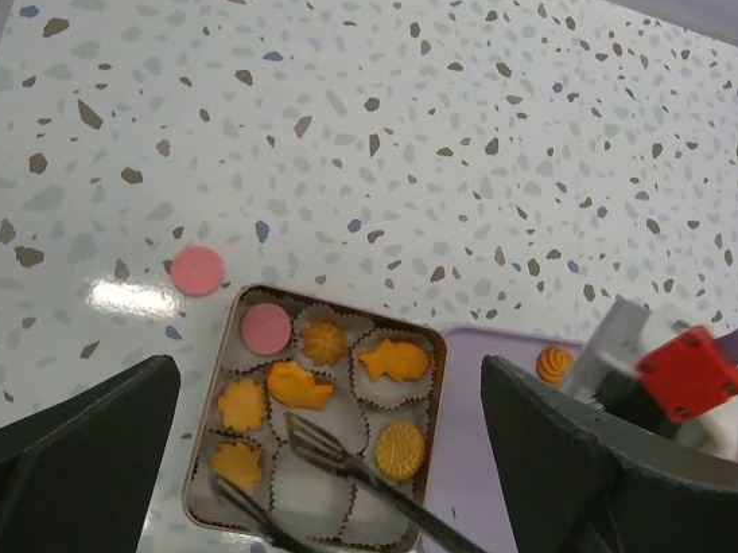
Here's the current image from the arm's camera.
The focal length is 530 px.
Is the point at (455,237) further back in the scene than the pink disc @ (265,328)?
Yes.
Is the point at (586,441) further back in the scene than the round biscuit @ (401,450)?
No.
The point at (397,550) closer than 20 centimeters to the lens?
No.
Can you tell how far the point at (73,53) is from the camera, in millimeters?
It's about 466 millimeters away.
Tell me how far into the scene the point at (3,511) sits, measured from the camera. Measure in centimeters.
Its depth is about 7.1 centimeters.
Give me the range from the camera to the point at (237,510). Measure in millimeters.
It's roughly 414 millimeters from the lens.
